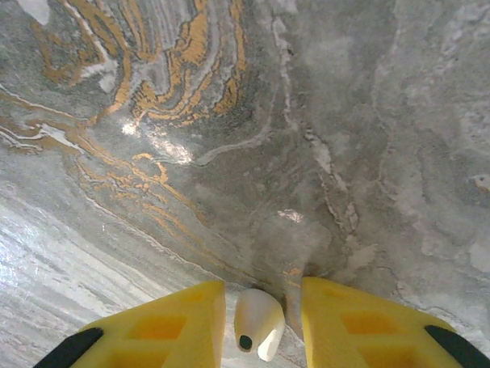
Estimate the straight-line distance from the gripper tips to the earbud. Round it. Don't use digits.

one centimetre

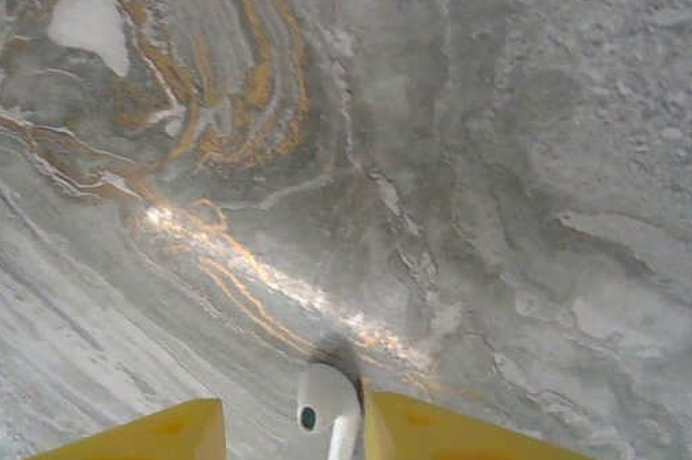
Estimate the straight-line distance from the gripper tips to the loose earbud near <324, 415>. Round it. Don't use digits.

three centimetres

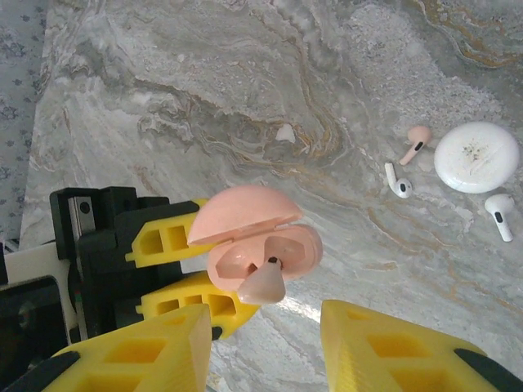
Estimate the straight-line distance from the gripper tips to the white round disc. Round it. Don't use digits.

twenty centimetres

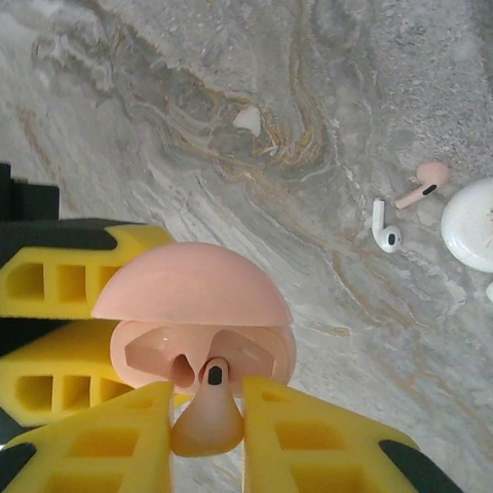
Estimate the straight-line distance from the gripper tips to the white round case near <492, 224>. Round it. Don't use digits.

eighteen centimetres

